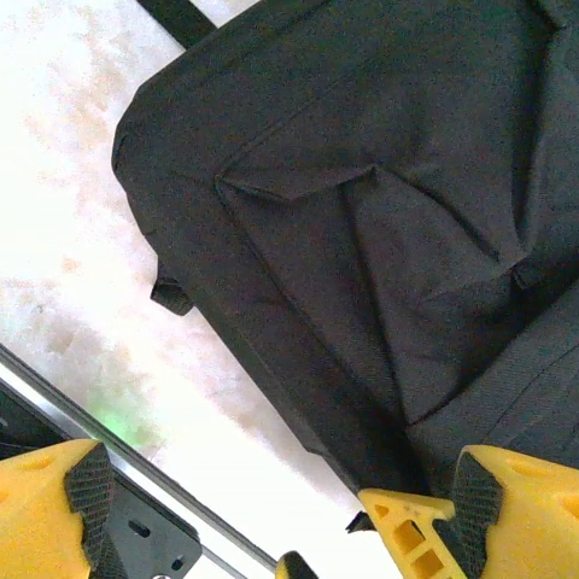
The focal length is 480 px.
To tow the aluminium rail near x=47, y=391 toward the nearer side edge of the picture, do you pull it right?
no
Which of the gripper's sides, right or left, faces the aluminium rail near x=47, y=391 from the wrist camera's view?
left
